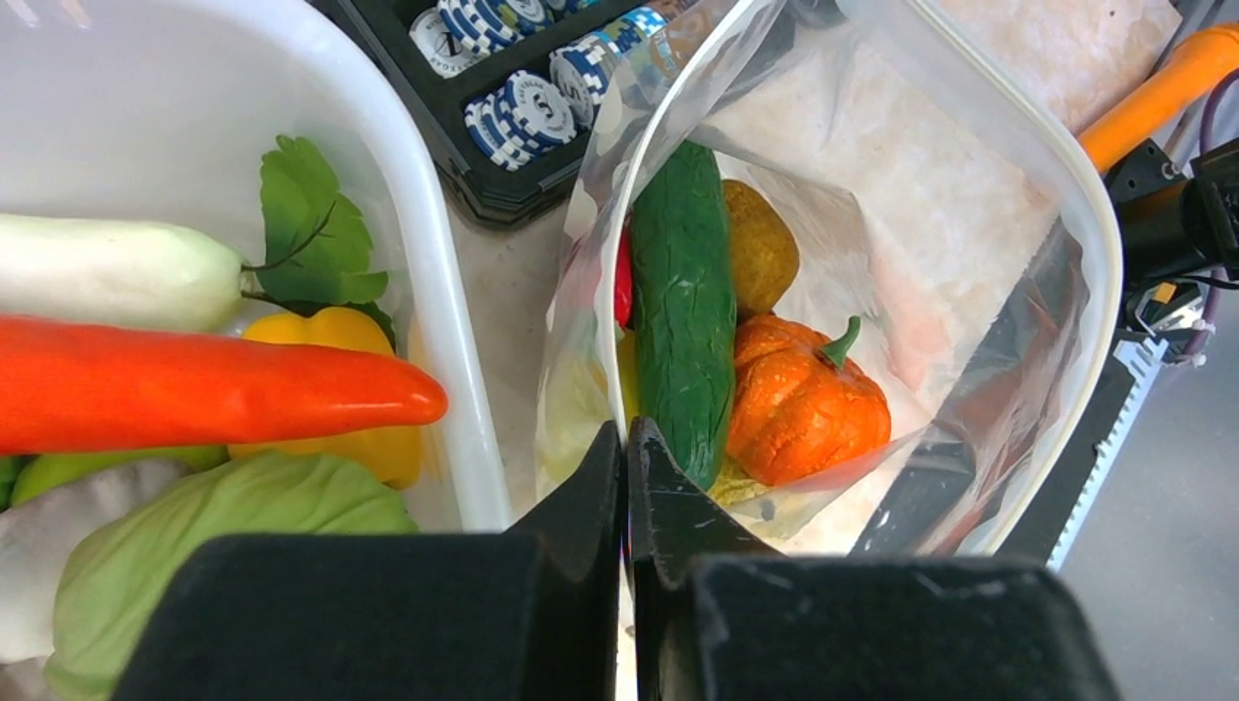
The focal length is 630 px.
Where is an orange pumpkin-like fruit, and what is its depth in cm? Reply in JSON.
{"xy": [811, 415], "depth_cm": 23.8}
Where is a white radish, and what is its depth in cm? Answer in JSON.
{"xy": [148, 276], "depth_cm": 23.4}
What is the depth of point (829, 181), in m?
0.404
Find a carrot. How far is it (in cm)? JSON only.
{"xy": [110, 387], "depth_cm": 16.3}
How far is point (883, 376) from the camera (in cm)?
39.9
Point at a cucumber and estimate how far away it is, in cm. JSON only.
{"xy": [681, 225], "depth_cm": 25.3}
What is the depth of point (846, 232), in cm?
40.4
